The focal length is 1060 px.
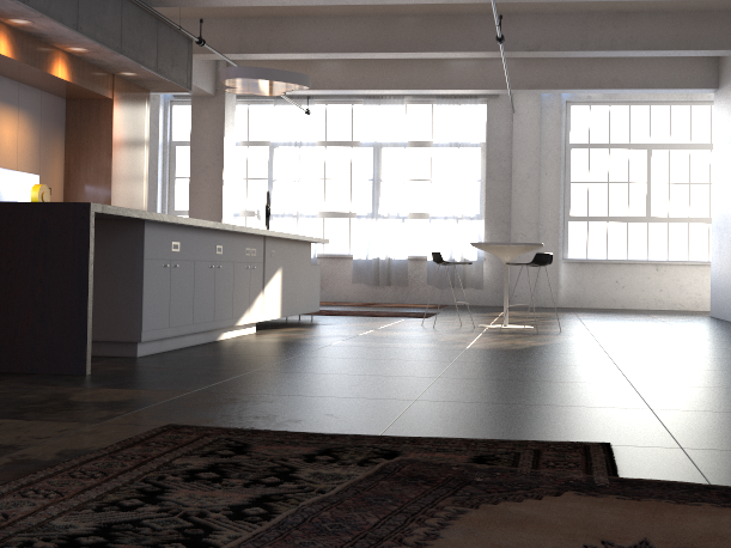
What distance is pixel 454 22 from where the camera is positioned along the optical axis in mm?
13714

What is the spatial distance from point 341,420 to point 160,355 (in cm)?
320

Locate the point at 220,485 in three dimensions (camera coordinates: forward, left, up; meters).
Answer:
(2.94, 0.40, -0.58)

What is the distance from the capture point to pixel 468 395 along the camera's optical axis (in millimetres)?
5303

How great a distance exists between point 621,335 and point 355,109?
10.2 metres

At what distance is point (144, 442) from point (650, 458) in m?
1.72

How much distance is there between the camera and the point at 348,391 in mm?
5365

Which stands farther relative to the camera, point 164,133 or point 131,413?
point 164,133

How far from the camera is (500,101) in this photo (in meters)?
19.2

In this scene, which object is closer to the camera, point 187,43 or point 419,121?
point 187,43

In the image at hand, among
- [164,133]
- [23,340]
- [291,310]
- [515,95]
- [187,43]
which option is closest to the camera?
[23,340]

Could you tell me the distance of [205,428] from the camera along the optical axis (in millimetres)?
3973

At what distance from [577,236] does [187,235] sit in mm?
12487

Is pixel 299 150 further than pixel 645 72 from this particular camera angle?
Yes

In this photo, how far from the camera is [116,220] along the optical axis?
23.2ft

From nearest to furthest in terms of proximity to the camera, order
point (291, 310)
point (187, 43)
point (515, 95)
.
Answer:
point (291, 310)
point (187, 43)
point (515, 95)

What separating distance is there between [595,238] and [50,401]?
50.8 ft

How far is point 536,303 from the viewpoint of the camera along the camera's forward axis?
18948 millimetres

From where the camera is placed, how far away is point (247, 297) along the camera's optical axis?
9.52 meters

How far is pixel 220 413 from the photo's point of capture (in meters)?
4.50

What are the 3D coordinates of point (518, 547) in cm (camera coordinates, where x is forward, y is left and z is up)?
(228, -33, -59)

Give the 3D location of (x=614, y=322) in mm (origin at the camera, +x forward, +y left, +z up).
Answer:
(13589, -3210, -624)

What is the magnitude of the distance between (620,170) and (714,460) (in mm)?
16114
